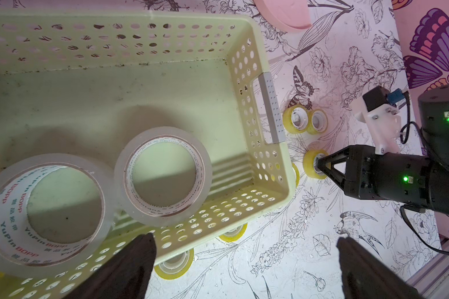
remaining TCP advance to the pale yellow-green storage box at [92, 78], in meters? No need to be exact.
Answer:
That'd be 0.17 m.
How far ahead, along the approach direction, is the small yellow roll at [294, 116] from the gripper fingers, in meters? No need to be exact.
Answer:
0.26 m along the approach axis.
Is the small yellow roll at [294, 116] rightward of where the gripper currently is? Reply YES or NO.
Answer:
YES.
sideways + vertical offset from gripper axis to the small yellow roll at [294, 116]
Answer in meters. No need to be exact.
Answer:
Move 0.09 m to the right and 0.04 m down.
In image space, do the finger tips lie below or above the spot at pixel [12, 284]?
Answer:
The finger tips appear above the spot at pixel [12, 284] in the image.
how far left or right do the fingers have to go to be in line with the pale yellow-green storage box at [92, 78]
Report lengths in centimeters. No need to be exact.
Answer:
Around 18 cm to the left.
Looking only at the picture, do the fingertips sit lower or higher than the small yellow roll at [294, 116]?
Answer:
In the picture, the fingertips appear lower than the small yellow roll at [294, 116].
